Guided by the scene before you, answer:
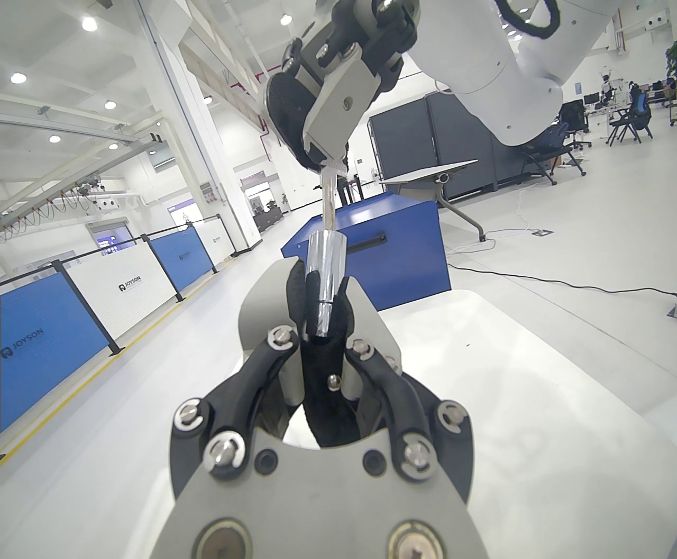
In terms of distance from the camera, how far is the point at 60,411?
202.5 centimetres

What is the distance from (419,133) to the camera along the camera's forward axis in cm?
349.8

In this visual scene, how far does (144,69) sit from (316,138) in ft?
20.204

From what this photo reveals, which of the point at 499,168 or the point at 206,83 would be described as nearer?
the point at 499,168

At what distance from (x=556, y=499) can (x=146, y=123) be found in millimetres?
6844

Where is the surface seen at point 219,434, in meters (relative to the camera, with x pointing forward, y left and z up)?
(0.065, 0.027, -0.039)

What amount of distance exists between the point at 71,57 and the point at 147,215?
2.956 m

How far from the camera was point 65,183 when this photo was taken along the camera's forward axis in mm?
4686

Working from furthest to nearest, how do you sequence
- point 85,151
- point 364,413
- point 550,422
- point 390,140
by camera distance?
1. point 85,151
2. point 390,140
3. point 550,422
4. point 364,413

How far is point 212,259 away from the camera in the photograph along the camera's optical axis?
213.77 inches

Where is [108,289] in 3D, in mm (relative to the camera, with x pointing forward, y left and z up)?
(3070, 2712, -64)

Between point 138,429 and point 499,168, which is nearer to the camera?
point 138,429

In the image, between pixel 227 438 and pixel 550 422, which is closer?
pixel 227 438

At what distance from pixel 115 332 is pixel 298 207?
5.731 m

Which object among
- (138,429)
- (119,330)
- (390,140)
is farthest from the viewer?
(390,140)

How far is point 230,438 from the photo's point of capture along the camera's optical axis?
0.204 feet

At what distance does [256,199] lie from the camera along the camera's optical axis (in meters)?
7.360

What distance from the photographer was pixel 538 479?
22.9 cm

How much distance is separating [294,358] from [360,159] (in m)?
6.544

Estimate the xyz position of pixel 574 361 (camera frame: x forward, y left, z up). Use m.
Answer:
(0.957, -1.012, -0.313)

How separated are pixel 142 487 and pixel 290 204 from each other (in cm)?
726.4

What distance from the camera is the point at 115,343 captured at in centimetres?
292.2

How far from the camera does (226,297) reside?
3.454 metres
